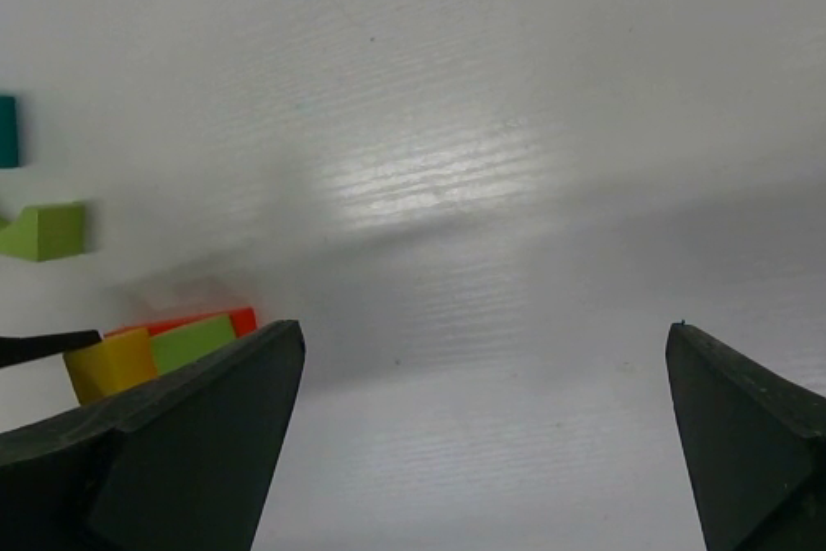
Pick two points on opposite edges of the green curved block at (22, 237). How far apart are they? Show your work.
Real size ≈ 2.4 cm
Edges: (19, 256), (28, 206)
Size in the image = √((28 - 19)² + (256 - 206)²) = 51 px
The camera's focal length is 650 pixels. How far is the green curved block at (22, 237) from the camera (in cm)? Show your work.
Depth = focal length × real size / size in the image = 650 × 2.4 / 51 = 30.6 cm
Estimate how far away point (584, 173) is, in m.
0.258
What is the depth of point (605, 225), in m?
0.259
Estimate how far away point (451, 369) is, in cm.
28.3
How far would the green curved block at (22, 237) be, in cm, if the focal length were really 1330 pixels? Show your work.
Depth = focal length × real size / size in the image = 1330 × 2.4 / 51 = 62.6 cm
